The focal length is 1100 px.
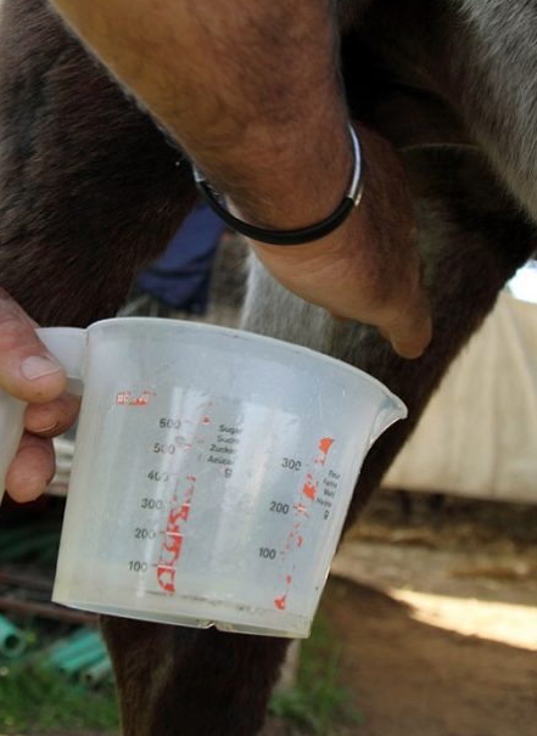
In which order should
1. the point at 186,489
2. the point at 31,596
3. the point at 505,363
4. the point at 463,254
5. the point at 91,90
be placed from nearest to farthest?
the point at 186,489 → the point at 91,90 → the point at 463,254 → the point at 31,596 → the point at 505,363

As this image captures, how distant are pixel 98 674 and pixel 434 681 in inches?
54.7

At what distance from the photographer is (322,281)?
1.10 m

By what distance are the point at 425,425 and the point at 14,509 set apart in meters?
2.93

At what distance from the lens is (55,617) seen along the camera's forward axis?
3.64 meters

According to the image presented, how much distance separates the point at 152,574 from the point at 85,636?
272 centimetres

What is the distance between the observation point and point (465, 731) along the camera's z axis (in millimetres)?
3680

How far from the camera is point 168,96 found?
0.86m

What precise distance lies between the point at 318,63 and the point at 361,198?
21cm

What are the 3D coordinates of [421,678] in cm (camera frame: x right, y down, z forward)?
(58, 117, 417)

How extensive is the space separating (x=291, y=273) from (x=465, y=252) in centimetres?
62

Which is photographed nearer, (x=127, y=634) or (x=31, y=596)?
(x=127, y=634)

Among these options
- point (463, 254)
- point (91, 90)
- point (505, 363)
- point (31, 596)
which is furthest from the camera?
point (505, 363)

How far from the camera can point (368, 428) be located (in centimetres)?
107

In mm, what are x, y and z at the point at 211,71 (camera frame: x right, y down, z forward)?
(-44, -227, 837)

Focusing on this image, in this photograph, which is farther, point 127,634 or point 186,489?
point 127,634

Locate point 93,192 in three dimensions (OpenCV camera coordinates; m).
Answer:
(-0.20, -0.20, 1.26)

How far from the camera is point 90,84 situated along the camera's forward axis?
4.07ft

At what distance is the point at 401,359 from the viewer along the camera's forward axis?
5.39ft

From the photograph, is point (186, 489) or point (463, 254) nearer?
point (186, 489)

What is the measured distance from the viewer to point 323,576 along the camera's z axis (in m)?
1.07

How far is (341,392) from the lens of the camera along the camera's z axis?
1.00 metres

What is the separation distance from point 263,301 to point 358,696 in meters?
2.36
